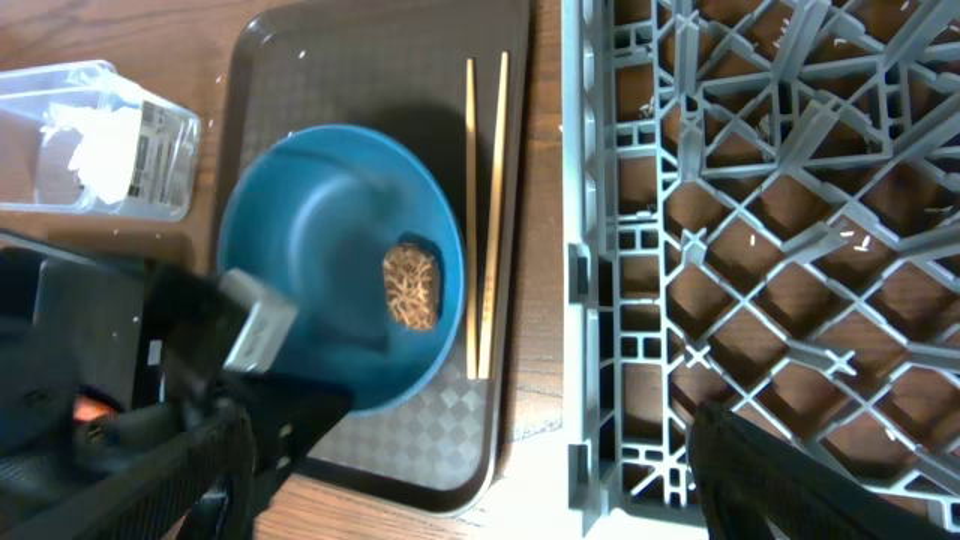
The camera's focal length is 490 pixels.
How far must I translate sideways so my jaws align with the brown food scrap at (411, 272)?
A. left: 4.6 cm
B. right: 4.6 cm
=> A. left: 4.6 cm
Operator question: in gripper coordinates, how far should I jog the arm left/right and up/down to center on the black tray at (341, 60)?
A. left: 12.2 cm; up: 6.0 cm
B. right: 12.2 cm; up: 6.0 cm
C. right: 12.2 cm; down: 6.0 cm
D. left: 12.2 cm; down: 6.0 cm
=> A. left: 12.2 cm; up: 6.0 cm
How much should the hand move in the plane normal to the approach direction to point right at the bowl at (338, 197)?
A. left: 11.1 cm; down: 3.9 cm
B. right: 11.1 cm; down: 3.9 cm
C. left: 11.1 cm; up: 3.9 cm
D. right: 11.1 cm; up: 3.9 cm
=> A. left: 11.1 cm; down: 3.9 cm
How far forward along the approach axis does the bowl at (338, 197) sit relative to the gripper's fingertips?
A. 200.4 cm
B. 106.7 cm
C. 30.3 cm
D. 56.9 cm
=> C. 30.3 cm
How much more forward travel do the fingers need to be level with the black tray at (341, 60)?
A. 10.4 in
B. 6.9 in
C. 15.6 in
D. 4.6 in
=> C. 15.6 in
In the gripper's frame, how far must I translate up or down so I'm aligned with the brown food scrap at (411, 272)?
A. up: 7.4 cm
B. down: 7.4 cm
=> B. down: 7.4 cm
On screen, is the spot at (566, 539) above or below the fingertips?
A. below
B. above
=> A. below
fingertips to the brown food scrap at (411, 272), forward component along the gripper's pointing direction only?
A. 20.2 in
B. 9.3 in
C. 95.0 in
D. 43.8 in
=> B. 9.3 in
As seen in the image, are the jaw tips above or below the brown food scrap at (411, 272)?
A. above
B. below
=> B. below
